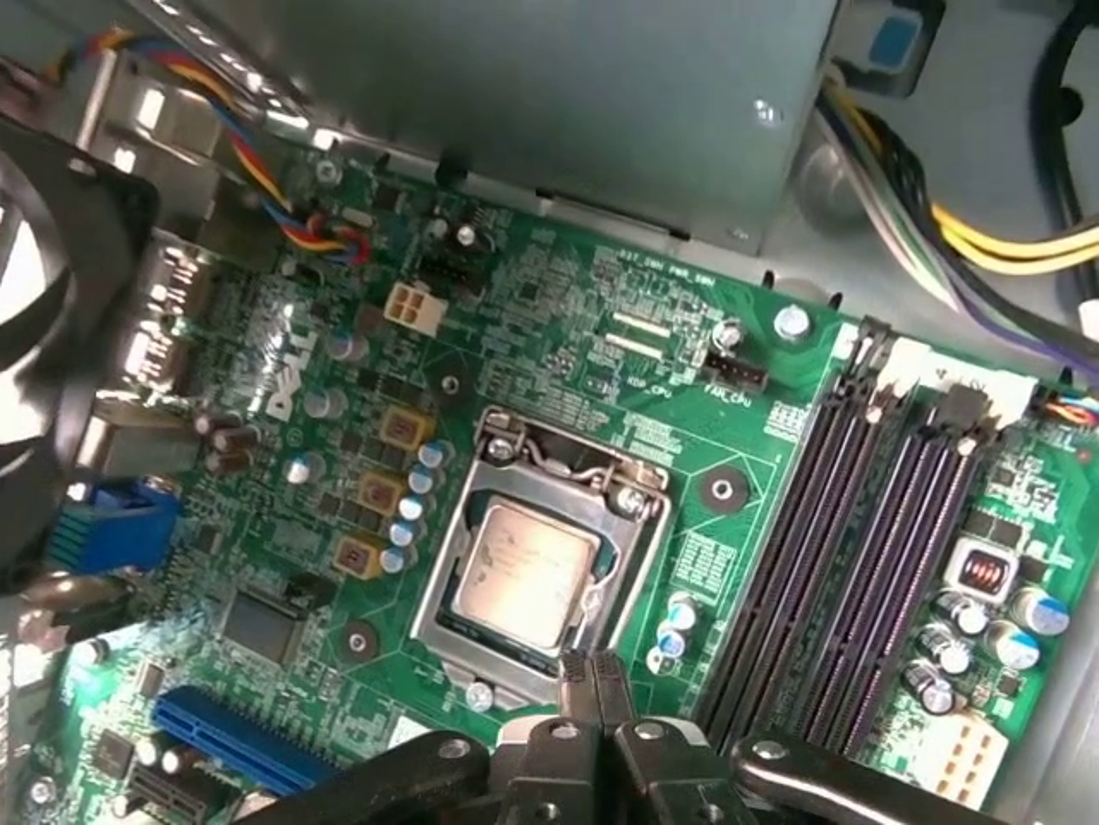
To protect a centred gripper from the green motherboard located at x=308, y=516, on which side should a bumper pad go, right or left?
left
Pulling the green motherboard located at x=308, y=516 to centre it in the picture: is the trailing edge its right or left side?
left
